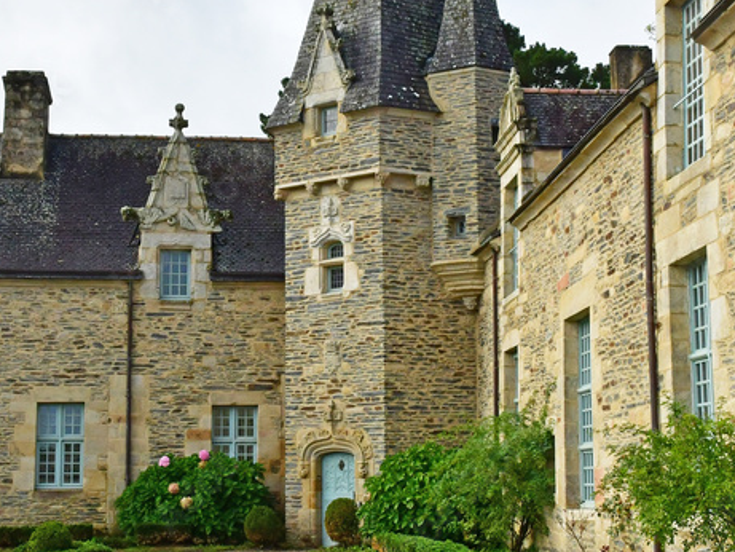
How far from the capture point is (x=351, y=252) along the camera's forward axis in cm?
2152

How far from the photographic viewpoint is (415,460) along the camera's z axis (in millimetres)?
19488

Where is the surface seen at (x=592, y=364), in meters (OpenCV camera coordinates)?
(2.31, 0.90, 13.80)

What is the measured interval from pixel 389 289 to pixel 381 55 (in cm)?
398

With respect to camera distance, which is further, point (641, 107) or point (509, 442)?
point (509, 442)

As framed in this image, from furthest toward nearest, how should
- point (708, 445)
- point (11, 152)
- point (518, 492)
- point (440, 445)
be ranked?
point (11, 152) > point (440, 445) > point (518, 492) > point (708, 445)

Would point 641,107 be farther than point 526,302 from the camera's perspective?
No

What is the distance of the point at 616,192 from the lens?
1289 cm

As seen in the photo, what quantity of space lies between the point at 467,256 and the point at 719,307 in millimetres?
10818

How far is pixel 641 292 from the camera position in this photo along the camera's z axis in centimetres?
1201

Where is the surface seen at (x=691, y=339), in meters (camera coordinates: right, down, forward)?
(2.73, 0.53, 11.38)

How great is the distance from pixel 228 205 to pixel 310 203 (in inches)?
114

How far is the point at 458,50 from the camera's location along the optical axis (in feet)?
72.4

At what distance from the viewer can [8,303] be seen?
22912mm

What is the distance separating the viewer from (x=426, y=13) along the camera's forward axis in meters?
23.2

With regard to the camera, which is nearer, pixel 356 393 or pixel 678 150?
pixel 678 150

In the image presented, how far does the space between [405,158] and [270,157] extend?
199 inches

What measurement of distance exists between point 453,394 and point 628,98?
10.0 meters

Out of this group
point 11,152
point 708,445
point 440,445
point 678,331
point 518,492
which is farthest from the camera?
point 11,152

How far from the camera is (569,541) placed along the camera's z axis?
14583mm

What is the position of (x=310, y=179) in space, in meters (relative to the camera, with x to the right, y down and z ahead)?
(-0.96, -1.61, 22.13)

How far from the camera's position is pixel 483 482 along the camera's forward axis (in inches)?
621

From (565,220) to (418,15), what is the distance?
8.93m
